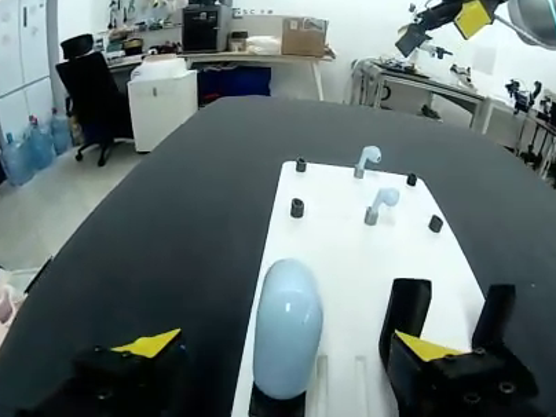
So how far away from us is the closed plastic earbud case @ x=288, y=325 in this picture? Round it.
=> Roughly 9 cm
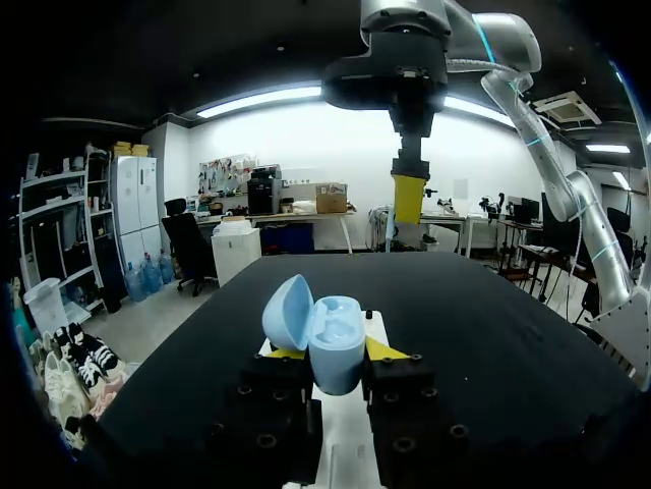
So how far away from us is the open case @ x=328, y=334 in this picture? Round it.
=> Roughly 9 cm
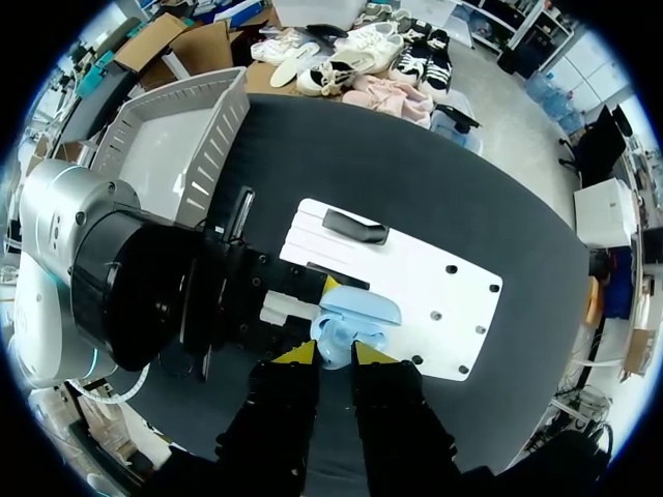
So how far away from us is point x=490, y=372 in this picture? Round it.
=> Roughly 25 cm
